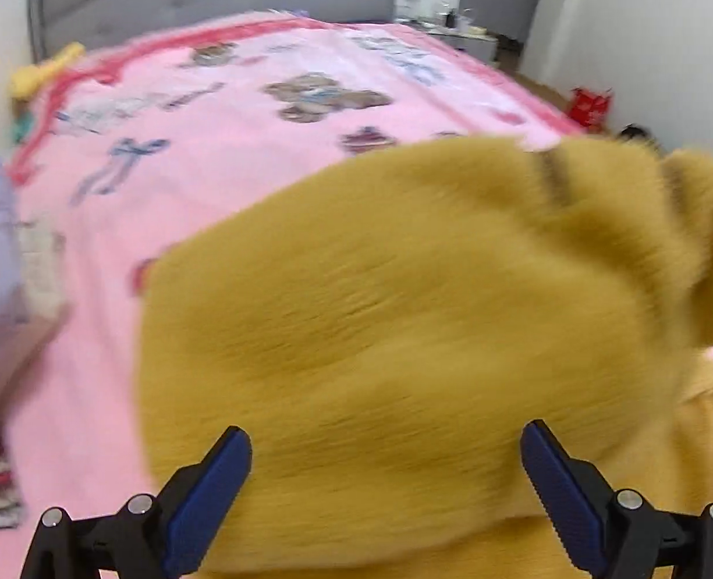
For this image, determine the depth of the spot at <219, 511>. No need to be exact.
Looks like 82 mm.
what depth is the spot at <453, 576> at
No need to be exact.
It's 130 mm away.
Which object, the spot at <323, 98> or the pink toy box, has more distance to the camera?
I don't see the pink toy box anywhere in the frame.
